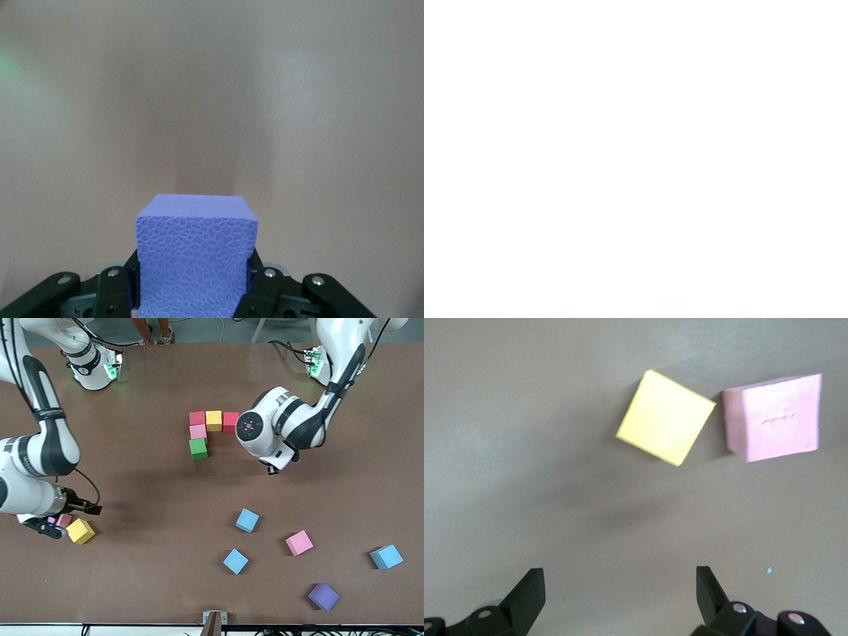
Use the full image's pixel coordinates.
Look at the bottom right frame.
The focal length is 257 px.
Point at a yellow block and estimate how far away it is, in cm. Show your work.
Pixel: (666, 417)
Edge pixels: (630, 401), (697, 435)
Apparent span = sqrt((697 - 630)**2 + (435 - 401)**2) = 75 px
True span ~ 6.3 cm
Distance = focal length * true span / apparent span = 257 * 6.3 / 75 = 21.6 cm
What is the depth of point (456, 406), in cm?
27.3
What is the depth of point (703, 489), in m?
0.296
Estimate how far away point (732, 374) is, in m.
0.255
